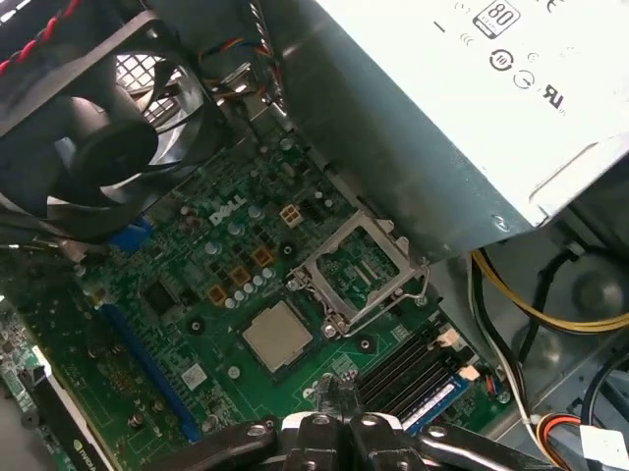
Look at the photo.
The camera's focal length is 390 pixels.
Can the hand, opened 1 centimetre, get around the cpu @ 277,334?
No
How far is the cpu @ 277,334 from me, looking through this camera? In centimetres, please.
23.5 centimetres
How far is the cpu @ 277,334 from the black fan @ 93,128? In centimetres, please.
14.7 centimetres
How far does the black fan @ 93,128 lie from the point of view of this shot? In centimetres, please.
14.4 centimetres
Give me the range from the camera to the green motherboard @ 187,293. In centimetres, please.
24.9 centimetres
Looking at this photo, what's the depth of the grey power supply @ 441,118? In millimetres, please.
108 millimetres
